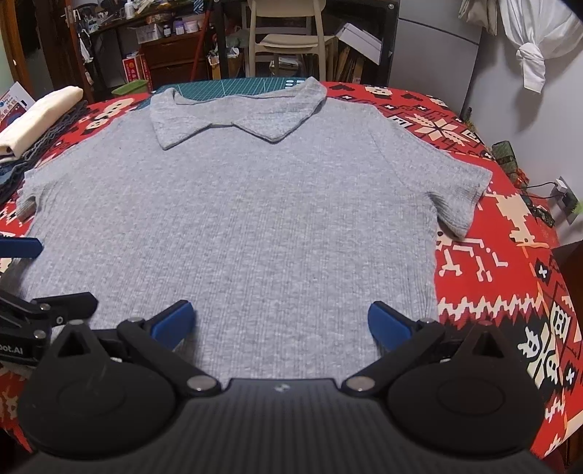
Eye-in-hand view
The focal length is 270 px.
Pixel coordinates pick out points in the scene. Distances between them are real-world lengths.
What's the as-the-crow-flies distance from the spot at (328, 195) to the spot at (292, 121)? 5.0 inches
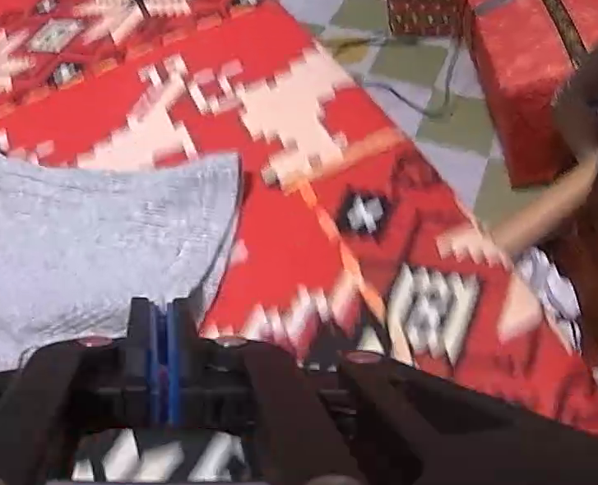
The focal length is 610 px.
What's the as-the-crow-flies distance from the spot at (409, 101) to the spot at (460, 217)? 32.3 inches
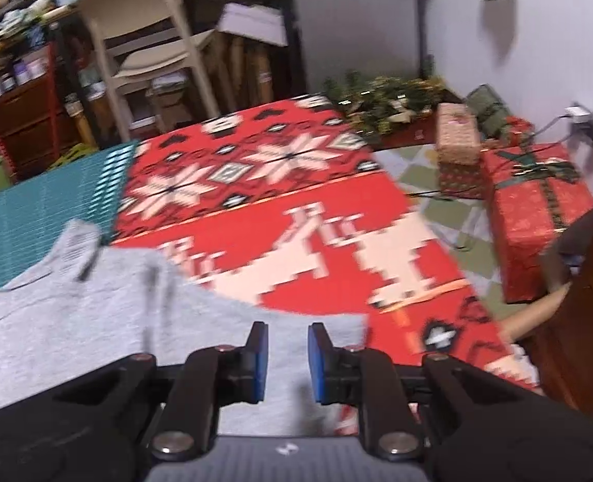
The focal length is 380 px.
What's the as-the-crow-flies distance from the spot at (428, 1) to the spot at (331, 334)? 63.9 inches
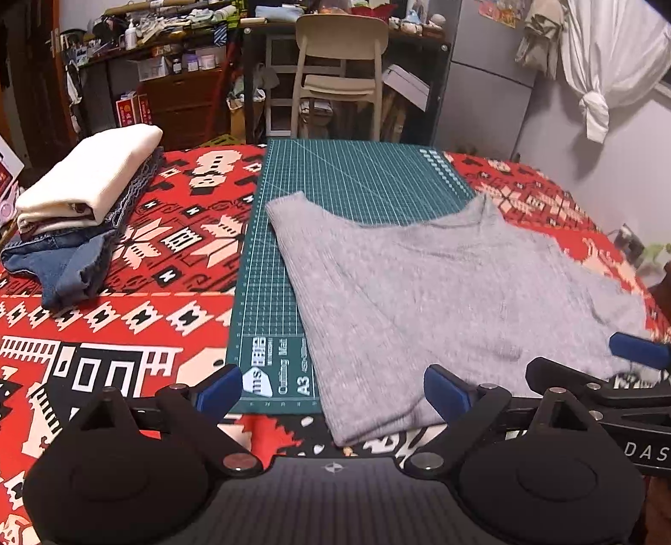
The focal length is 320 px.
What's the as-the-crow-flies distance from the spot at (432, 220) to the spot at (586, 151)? 53.6 inches
